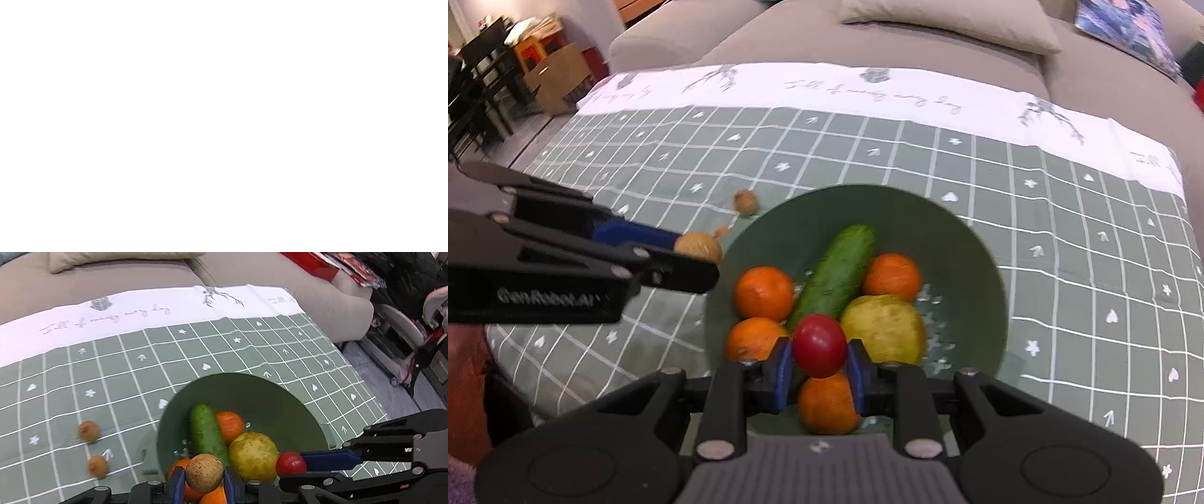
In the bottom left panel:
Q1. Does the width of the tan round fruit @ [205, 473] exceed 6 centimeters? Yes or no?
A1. no

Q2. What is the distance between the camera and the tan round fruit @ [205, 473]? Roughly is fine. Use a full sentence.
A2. Looking through the camera, the tan round fruit @ [205, 473] is about 15 centimeters away.

